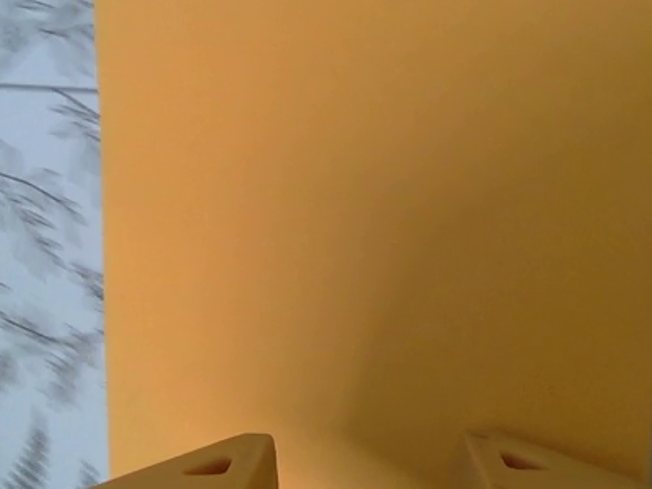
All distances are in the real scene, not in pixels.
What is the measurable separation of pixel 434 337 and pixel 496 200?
0.022 metres

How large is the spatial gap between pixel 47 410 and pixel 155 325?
1.74 inches

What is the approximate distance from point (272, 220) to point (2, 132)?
0.076 m

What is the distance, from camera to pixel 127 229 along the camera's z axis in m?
0.125

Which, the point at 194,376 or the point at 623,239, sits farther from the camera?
the point at 194,376

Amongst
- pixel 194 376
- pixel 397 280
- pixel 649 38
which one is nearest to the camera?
pixel 649 38

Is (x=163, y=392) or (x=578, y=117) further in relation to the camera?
(x=163, y=392)

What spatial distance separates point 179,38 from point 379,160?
1.76 inches

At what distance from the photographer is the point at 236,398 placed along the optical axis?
115 mm

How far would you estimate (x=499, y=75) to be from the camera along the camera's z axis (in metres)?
0.084

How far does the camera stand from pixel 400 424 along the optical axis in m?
0.098

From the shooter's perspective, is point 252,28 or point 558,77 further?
point 252,28

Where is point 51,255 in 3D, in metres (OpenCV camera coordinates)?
(-0.059, 0.002, 0.140)

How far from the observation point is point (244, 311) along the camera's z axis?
111mm

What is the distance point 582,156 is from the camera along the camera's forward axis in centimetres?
8.0

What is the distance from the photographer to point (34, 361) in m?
0.148

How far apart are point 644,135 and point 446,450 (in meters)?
0.052

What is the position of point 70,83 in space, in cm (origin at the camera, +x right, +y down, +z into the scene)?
(-5.1, -3.2, 13.0)

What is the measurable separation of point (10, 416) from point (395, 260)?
11.2 cm

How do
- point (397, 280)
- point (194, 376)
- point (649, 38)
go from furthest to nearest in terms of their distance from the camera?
point (194, 376)
point (397, 280)
point (649, 38)

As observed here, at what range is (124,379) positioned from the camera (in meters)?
0.132

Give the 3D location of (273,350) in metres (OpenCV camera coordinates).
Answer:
(-0.009, 0.018, 0.108)

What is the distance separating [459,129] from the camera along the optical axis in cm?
8.8
